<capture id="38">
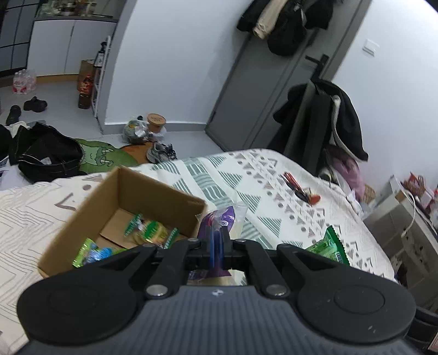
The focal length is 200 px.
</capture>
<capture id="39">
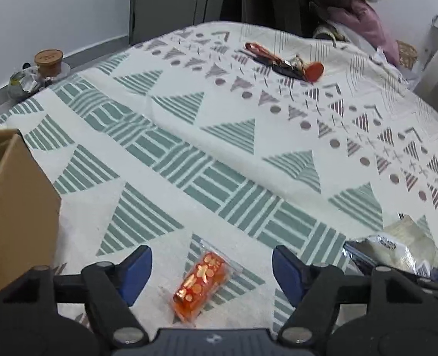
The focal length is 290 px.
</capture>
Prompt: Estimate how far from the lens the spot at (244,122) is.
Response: 34.6 cm

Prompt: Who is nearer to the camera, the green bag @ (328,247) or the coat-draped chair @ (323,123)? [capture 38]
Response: The green bag

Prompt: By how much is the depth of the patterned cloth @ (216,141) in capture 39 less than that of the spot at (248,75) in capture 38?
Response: 106.5 cm

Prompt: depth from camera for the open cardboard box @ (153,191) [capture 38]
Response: 29.5 cm

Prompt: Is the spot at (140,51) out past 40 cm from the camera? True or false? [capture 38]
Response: True

